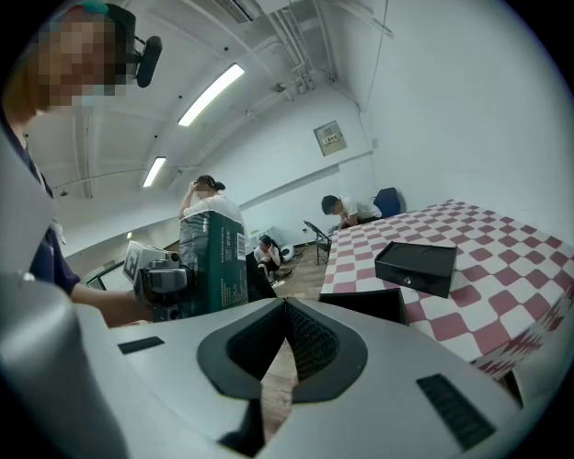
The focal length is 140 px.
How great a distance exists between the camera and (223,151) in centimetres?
215.7

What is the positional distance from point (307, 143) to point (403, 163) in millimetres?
1250

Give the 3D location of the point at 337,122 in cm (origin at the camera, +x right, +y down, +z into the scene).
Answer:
(67.0, -143.4, 153.2)

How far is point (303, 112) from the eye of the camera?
5.208 ft

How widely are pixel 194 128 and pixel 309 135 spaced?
172.4cm

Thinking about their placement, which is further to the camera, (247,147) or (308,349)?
(247,147)

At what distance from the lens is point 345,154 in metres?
1.70

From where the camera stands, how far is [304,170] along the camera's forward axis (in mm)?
1957

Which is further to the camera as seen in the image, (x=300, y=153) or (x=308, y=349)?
(x=300, y=153)

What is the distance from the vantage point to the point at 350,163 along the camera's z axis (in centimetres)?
172.2

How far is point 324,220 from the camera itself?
2.23 m

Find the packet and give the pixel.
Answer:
(214, 263)

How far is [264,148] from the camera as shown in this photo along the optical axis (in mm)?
1961

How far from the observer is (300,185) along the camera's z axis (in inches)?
82.42

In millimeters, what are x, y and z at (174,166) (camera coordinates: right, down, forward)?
(-2273, -1267, 2214)

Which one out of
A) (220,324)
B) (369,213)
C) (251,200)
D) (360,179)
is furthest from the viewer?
(251,200)

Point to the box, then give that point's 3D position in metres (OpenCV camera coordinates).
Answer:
(365,304), at (0.237, 0.227, 0.359)

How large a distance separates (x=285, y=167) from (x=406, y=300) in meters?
2.08

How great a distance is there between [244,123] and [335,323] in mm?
2598
